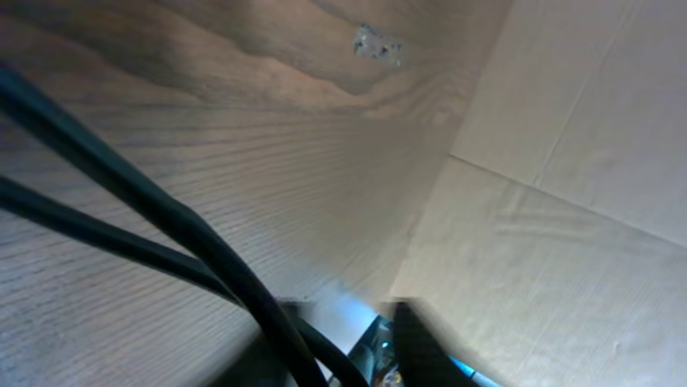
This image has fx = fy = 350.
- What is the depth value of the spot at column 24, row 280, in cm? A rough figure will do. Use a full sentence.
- The camera is separated from the spot at column 24, row 280 by 9 cm.
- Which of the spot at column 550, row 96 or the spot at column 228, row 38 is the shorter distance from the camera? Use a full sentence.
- Looking at the spot at column 550, row 96 and the spot at column 228, row 38, the camera sits closer to the spot at column 228, row 38.
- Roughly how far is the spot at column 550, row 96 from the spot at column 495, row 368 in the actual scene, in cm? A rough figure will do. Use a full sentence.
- A straight line from the spot at column 550, row 96 to the spot at column 495, row 368 would be 56 cm long.
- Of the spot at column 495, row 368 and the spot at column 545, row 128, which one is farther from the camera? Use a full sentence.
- Ranking the spot at column 545, row 128 and the spot at column 495, row 368 by depth, the farther comes out as the spot at column 495, row 368.
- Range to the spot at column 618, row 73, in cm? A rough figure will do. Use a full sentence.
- The picture puts the spot at column 618, row 73 at a depth of 57 cm.
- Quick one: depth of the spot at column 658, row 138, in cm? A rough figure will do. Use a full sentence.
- The range from the camera to the spot at column 658, row 138 is 56 cm.
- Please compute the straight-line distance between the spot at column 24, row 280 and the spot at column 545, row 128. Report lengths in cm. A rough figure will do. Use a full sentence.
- The segment joining the spot at column 24, row 280 and the spot at column 545, row 128 has a length of 71 cm.
